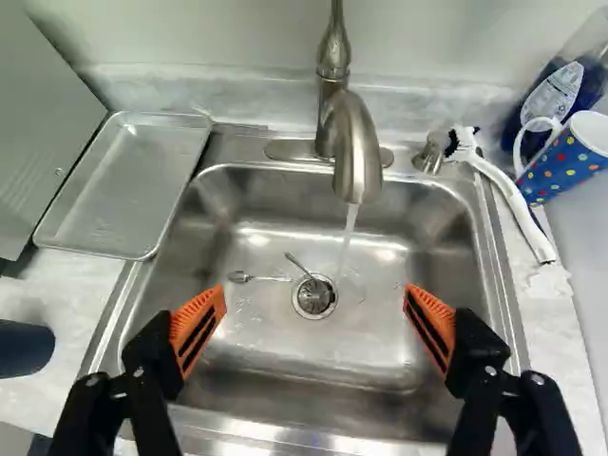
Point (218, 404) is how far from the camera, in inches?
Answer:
13.1 in.
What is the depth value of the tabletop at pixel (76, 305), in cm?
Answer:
35.7 cm.
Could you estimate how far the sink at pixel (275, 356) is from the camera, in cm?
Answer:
51.1 cm.
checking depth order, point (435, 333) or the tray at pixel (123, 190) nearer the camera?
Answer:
Point (435, 333).
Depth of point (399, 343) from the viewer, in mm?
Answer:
511 mm.
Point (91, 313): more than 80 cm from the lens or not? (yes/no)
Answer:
No.
